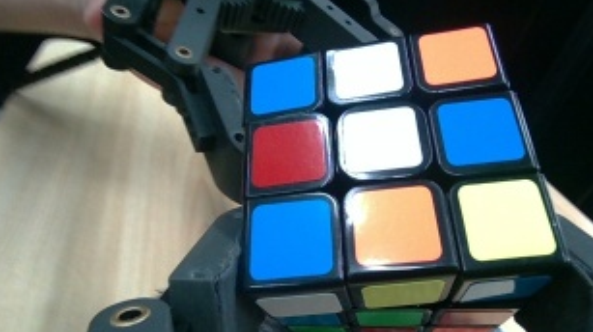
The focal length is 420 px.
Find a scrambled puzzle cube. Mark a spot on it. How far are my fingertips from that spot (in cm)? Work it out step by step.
Where the fingertips would meet: at (385, 232), depth ≈ 11.2 cm
Scrambled puzzle cube: at (393, 159), depth ≈ 8.2 cm
Ahead = object depth − fingertip depth = 8.2 − 11.2 = -3.0 cm
Right of the fingertips ≈ -0.1 cm
Down from the fingertips ≈ -1.6 cm
Total distance = √(ahead² + right² + down²) = √((-3.0)² + (-0.1)² + (-1.6)²) = 3.4 cm
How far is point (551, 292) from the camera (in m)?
0.079
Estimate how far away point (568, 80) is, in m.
1.317
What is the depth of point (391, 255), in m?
0.074
